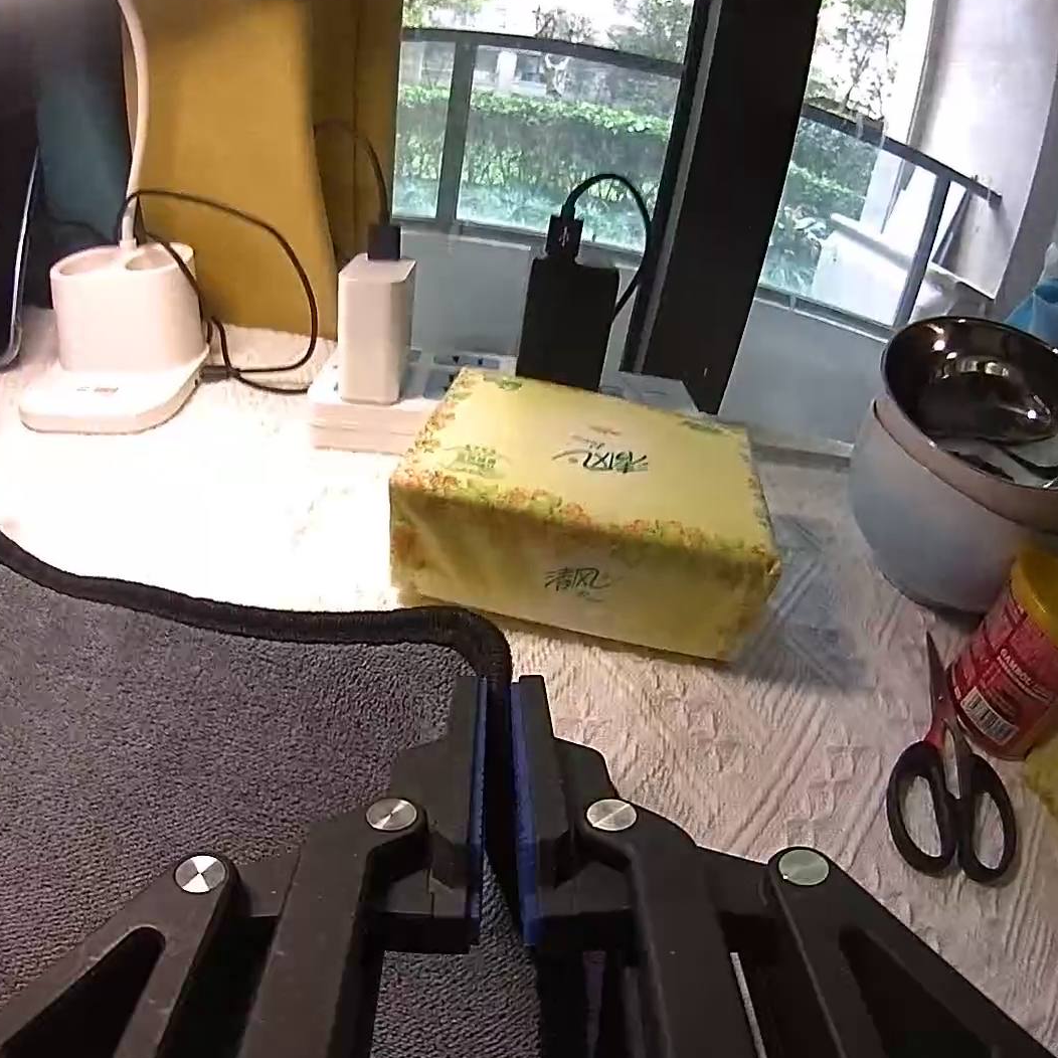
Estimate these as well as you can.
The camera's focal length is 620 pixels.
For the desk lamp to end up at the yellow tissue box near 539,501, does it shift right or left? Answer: Right.
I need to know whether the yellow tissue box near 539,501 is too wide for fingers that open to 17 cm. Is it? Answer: Nope.
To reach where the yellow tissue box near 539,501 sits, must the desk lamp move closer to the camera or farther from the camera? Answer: Closer.
